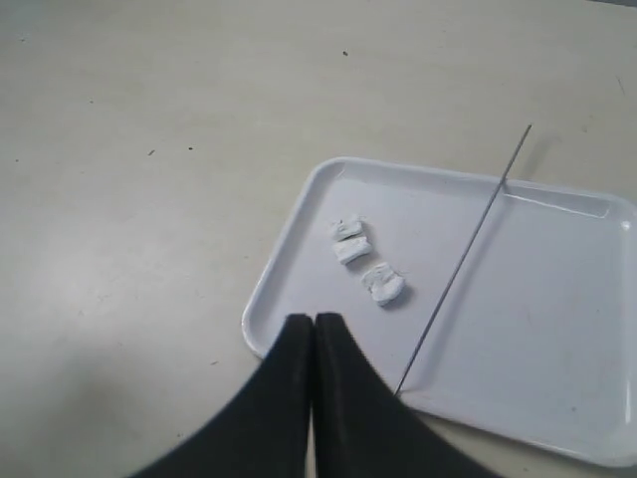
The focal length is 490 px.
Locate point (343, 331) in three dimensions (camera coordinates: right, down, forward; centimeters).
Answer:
(0.6, 2.4, 10.6)

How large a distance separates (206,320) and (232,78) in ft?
1.020

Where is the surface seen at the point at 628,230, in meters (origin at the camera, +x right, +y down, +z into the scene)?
(0.221, 0.008, 0.351)

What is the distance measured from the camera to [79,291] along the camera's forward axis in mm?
407

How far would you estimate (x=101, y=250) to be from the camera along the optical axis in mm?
432

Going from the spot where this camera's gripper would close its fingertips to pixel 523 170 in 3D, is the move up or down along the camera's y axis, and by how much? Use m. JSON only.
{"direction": "up", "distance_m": 0.072}

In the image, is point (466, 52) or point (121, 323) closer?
point (121, 323)

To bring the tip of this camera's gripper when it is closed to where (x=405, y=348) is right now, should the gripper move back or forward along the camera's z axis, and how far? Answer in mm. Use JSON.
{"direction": "forward", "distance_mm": 207}

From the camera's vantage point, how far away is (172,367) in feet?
1.145

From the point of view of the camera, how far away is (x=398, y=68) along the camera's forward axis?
52.4cm

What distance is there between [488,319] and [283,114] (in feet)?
0.960

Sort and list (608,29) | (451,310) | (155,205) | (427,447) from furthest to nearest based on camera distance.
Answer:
(608,29) → (155,205) → (451,310) → (427,447)

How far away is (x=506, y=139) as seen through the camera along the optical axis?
43.2cm

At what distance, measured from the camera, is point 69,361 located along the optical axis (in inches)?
14.44

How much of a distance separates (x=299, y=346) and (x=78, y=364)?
1.074 feet

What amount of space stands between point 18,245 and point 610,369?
48.0 cm

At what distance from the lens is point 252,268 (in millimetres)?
392

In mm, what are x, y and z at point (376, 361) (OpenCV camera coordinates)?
(39, 95, 325)

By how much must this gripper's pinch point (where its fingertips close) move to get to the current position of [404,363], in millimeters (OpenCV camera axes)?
(58, 63, 200)

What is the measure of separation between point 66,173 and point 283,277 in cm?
27.9

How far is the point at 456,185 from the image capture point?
0.402 metres

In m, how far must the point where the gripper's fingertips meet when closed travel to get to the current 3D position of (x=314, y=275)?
0.256

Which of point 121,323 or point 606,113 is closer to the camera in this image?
point 121,323

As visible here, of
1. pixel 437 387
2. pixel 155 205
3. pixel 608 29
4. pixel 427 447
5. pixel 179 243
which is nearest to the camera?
pixel 427 447

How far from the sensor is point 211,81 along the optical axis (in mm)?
571

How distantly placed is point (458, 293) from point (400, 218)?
0.079 meters
